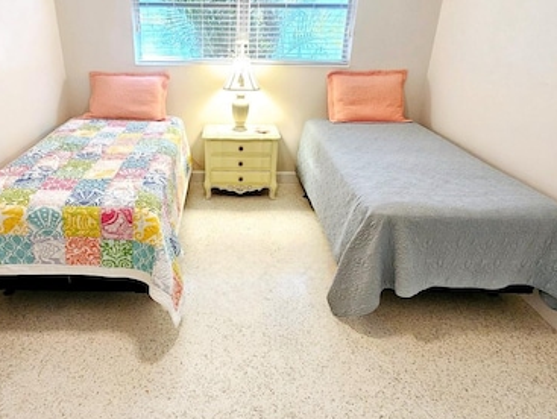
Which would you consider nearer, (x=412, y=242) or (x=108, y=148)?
(x=412, y=242)

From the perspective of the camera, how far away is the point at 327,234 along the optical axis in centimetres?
230

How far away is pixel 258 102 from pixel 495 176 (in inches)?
68.4

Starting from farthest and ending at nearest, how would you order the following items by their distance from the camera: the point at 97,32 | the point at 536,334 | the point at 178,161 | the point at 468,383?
the point at 97,32
the point at 178,161
the point at 536,334
the point at 468,383

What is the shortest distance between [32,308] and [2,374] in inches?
15.4

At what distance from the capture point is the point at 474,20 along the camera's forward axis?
104 inches

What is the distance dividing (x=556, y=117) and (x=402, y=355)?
1.33 meters

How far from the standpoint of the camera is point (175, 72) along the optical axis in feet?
9.59

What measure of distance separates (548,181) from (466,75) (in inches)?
40.3

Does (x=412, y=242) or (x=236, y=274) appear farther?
(x=236, y=274)

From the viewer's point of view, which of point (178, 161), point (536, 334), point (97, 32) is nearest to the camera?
point (536, 334)

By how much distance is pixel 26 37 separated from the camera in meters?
2.24

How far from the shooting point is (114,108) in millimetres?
2726

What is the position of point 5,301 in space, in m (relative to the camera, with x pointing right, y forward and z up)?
(-1.38, 1.77, -0.46)

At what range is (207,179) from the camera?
2.93 m

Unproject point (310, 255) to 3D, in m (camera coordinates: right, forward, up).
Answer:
(0.17, 2.39, -0.27)

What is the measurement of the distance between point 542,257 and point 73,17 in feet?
10.6

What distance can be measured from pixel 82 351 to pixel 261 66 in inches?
93.5

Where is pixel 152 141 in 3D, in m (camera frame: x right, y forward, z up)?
(-0.81, 2.31, 0.43)

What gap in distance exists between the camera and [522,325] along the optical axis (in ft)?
6.60

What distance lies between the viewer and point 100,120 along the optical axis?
8.77 feet

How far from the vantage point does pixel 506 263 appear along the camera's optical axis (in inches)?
72.5

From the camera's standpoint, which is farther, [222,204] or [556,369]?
[222,204]
